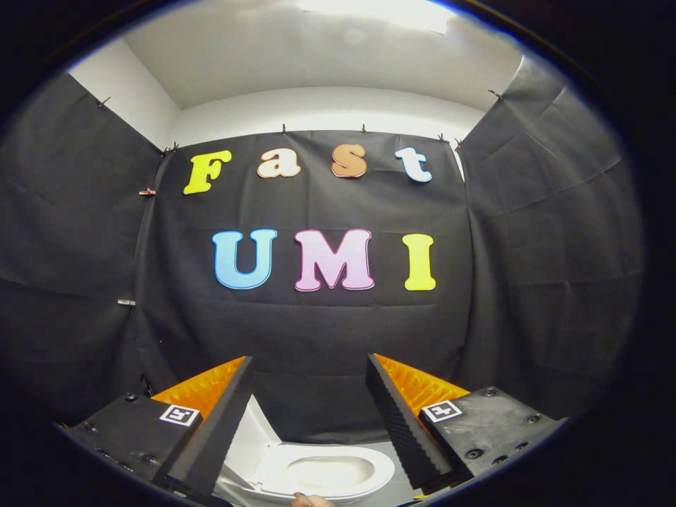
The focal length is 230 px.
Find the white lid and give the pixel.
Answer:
(257, 440)

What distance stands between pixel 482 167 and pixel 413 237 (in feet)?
2.31

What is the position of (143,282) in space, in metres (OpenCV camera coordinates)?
(-1.030, 0.168, 0.907)

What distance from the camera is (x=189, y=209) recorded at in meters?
1.14

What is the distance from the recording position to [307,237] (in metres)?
1.11

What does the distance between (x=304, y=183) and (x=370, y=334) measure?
96.8cm

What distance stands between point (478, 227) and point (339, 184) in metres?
0.83

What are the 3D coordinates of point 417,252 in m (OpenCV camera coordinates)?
(0.398, -0.007, 1.114)

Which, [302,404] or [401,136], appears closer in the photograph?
[302,404]

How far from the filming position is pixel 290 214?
3.809 ft

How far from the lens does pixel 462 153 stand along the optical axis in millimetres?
1315

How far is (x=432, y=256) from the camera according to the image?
1.11m

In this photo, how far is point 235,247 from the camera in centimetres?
106.3

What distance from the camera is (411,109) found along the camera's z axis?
1600 mm

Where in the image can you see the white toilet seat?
(373,471)

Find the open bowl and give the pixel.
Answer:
(331, 471)

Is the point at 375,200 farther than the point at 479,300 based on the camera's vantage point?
Yes

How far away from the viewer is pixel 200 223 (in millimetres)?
1105

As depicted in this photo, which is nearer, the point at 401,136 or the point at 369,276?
the point at 369,276

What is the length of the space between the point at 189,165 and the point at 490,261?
1.97 m
